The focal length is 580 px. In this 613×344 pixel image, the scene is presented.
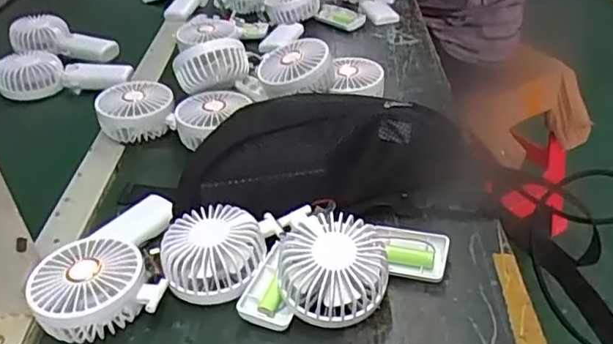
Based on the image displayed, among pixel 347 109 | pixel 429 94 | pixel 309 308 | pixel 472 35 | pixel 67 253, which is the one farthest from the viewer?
pixel 472 35

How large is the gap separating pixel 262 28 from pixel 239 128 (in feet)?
1.12

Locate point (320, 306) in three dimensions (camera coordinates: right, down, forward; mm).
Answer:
(11, 102, 442)

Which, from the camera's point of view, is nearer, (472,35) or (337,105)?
(337,105)

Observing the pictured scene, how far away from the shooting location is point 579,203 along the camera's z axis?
0.54m

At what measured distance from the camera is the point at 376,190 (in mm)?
552

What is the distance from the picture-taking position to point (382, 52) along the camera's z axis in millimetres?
859

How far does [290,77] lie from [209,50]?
0.11m

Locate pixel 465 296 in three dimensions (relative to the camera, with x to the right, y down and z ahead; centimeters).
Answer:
(12.8, 10.0, 46.4)

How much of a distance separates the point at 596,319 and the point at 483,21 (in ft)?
2.43

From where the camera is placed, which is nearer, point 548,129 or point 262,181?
point 262,181

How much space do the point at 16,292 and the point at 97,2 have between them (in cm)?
102.2

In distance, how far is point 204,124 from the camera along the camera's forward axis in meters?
0.63

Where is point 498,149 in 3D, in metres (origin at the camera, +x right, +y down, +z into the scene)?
(0.405, -0.047, 1.206)

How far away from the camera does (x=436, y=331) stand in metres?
0.44

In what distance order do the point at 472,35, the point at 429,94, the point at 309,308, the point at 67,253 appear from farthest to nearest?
the point at 472,35 → the point at 429,94 → the point at 67,253 → the point at 309,308

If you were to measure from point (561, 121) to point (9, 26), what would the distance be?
1090 mm

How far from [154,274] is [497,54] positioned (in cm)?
92.1

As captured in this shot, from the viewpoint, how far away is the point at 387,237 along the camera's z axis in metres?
0.50

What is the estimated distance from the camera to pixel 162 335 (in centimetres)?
47.3

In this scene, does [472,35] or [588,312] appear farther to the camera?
[472,35]

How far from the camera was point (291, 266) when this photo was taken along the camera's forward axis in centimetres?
44.7

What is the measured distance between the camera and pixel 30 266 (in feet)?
1.58
